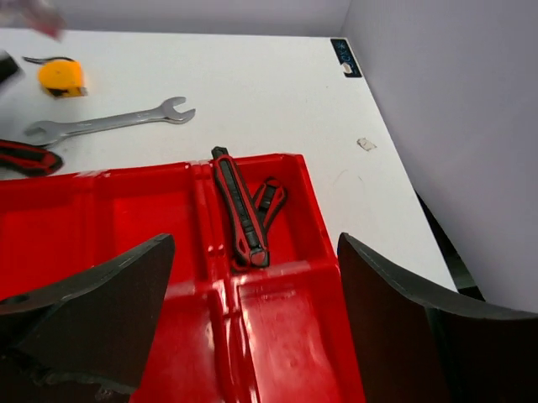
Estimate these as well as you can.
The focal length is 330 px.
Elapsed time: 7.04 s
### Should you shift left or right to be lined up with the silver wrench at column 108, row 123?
That's left.

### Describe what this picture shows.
A gripper's dark fingers are over a divided red tray on a white table, with red and black tools in one compartment and a wrench and a yellow-orange tape measure lying nearby.

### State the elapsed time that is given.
7.04 s

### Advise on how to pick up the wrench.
Grip it around the middle of its handle and lift it straight up.

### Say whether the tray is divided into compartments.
Yes, the tray is divided into compartments.

